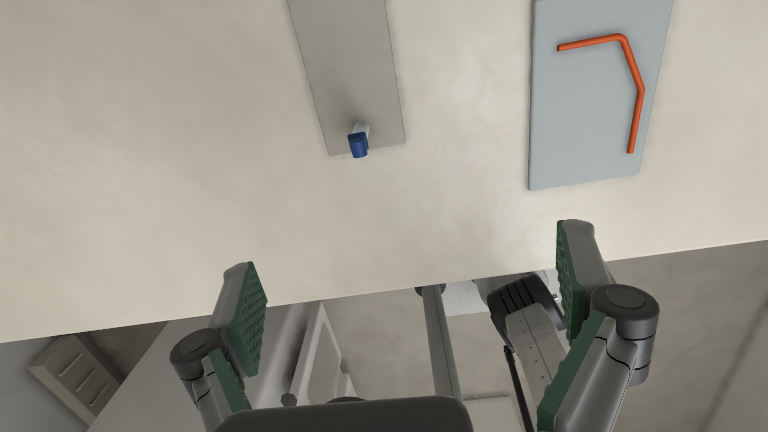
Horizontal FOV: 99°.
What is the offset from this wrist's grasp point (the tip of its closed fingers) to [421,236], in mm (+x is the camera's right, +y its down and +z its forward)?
(47, 8, 329)

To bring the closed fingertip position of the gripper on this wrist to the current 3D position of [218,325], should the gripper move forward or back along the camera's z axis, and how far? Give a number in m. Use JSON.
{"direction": "back", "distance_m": 0.041}

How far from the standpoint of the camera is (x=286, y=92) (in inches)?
15.35

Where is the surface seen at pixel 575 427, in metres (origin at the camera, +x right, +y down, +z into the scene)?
(0.041, 0.045, 0.070)

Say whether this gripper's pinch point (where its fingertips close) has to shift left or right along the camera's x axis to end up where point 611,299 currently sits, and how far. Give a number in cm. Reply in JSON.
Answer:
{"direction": "right", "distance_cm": 5.6}

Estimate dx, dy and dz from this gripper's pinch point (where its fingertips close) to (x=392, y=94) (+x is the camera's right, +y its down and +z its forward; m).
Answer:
(0.002, -0.163, 0.229)

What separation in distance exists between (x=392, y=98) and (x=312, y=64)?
0.318 feet

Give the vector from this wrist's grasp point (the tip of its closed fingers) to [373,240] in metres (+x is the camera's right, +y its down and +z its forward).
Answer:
(-0.023, 0.014, 0.333)

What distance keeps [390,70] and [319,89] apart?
0.277ft

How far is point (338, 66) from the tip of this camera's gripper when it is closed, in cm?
29.2

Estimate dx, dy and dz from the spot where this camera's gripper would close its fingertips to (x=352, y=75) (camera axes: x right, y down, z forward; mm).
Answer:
(-44, -181, 219)

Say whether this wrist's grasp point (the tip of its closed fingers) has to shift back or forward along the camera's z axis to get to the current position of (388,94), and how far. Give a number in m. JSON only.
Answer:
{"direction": "forward", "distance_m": 0.229}

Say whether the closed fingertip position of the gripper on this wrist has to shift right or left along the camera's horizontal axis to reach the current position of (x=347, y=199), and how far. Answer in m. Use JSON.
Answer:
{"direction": "left", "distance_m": 0.058}

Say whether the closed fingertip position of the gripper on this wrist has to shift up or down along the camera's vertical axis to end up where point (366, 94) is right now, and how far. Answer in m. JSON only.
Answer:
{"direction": "up", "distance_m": 0.164}

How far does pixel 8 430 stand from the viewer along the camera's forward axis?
5.105 ft

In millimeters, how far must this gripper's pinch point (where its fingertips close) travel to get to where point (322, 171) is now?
306

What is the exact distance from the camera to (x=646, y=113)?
1.280ft

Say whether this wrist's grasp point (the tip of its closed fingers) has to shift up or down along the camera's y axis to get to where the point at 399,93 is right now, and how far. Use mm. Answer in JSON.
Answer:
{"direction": "up", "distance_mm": 166}

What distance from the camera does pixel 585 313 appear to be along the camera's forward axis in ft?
0.345

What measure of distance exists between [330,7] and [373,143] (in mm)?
150
